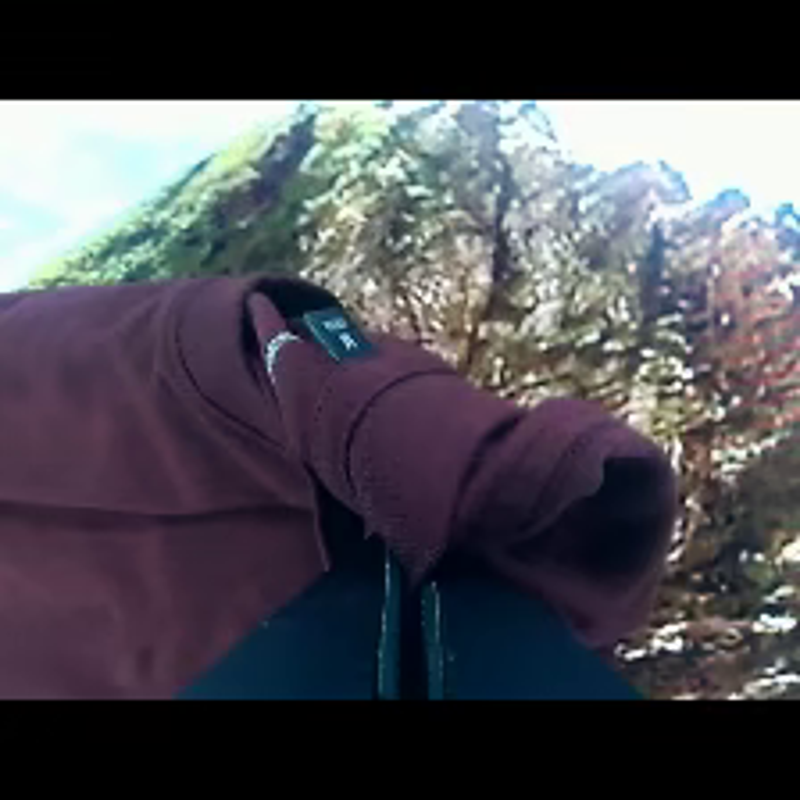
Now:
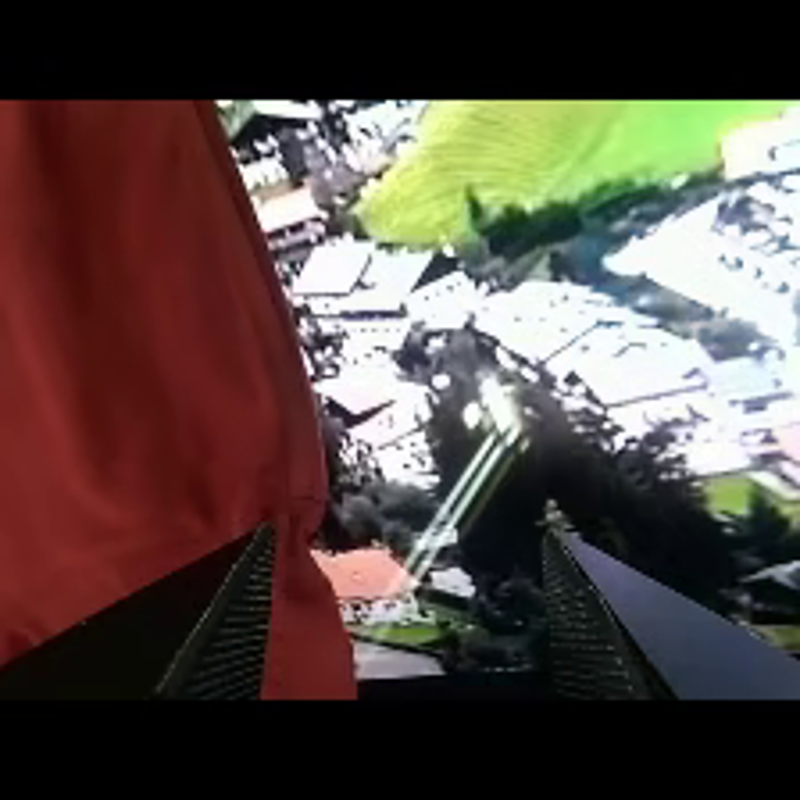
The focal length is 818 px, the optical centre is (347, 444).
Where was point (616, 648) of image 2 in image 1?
on the gripper
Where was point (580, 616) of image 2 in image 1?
moved
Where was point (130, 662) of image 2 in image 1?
on the gripper
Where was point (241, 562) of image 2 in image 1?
on the gripper
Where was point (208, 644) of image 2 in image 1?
on the gripper
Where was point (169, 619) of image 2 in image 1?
on the gripper
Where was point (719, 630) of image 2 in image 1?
on the gripper
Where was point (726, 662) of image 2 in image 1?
on the gripper
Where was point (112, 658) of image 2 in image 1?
on the gripper
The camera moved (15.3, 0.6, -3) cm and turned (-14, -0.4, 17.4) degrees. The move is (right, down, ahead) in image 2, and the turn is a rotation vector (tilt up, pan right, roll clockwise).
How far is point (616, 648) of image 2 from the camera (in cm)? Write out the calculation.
Same point in image 1: it moves with the camera, so can't triangulate
Depth by eye ~ 14.5 cm
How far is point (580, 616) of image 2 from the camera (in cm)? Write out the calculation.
Same point in image 1: it moved, so can't triangulate
Depth by eye ~ 15.1 cm
